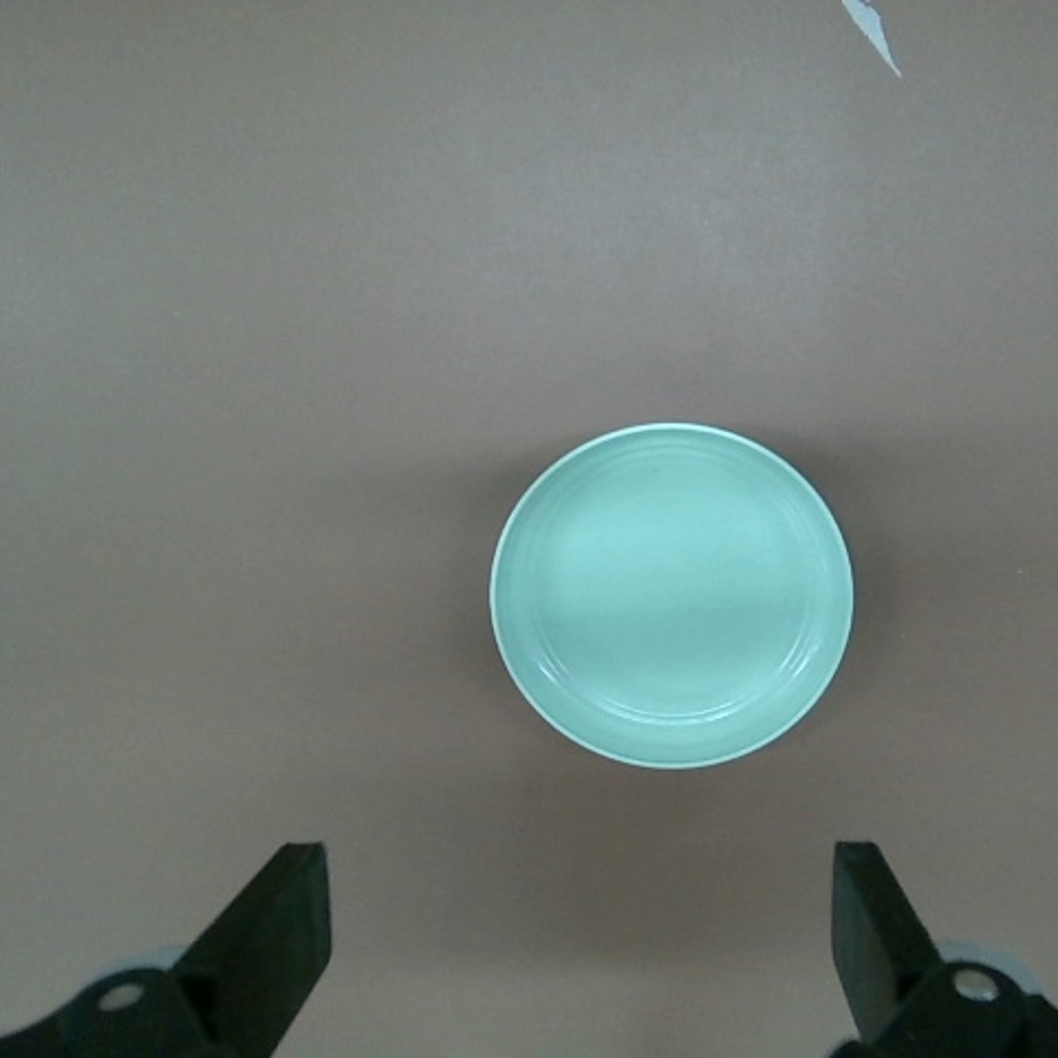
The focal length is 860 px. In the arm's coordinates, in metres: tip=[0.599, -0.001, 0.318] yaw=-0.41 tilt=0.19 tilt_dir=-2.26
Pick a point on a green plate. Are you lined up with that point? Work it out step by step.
Green plate: at (673, 598)
Where the gripper would land: (649, 494)
Offset right in the picture ≈ 0.012 m
Offset up in the picture ≈ -0.060 m
Picture right, in the arm's axes = (cos(yaw), sin(yaw)) = (cos(-0.41), sin(-0.41)) = (0.917, -0.399)
Picture up, in the arm's axes = (-sin(yaw), cos(yaw)) = (0.399, 0.917)
Move = offset right × picture right + offset up × picture up = 0.012 × (0.917, -0.399) + (-0.060) × (0.399, 0.917) = (-0.013, -0.060) m
Target = tip + move = (0.599, -0.001) + (-0.013, -0.060) = (0.586, -0.061) m
Distance to move = √((-0.013)² + (-0.060)²) = 0.061 m
Lined up (within 0.02 m)? 0.061 ≥ 0.02, so no
